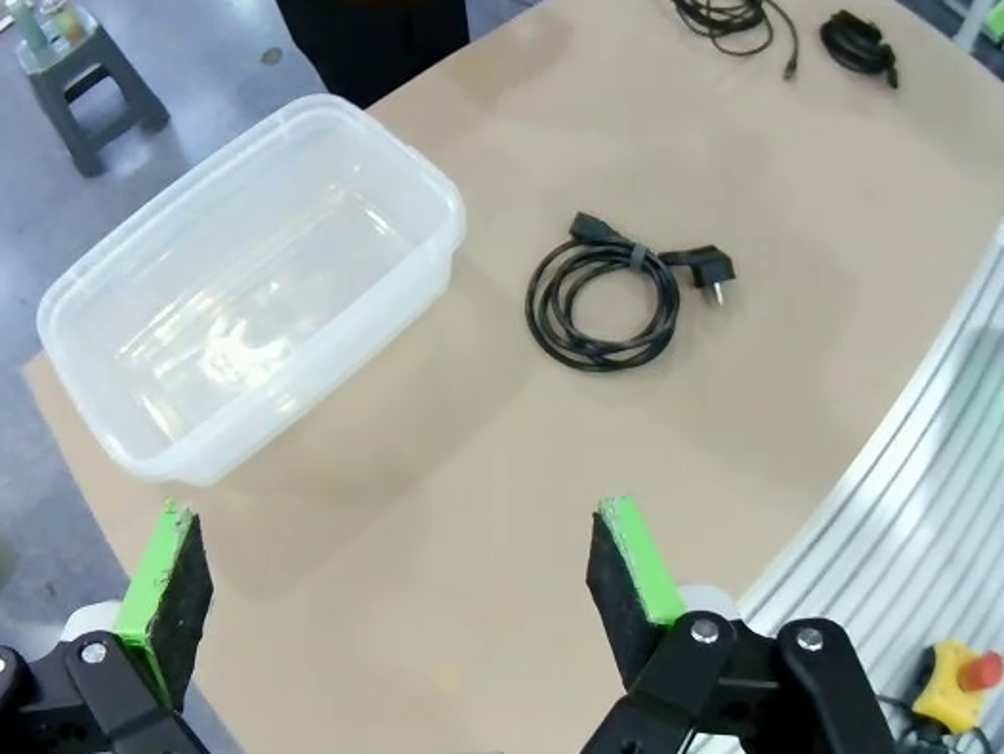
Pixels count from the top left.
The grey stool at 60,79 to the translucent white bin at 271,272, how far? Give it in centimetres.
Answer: 149.1
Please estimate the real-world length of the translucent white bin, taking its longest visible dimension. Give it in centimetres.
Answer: 33.0
